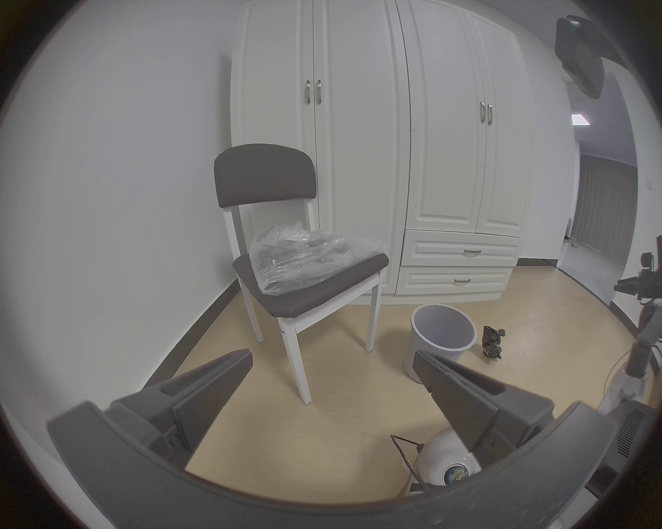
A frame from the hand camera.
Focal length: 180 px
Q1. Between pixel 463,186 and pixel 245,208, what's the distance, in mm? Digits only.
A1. 1040

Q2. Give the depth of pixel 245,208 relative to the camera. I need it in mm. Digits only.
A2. 798

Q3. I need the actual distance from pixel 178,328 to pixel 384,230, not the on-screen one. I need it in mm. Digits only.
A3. 1041

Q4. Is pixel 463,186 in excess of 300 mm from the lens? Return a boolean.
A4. true

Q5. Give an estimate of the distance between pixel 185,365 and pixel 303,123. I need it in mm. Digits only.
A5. 1166

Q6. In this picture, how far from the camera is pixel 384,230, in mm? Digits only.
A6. 793

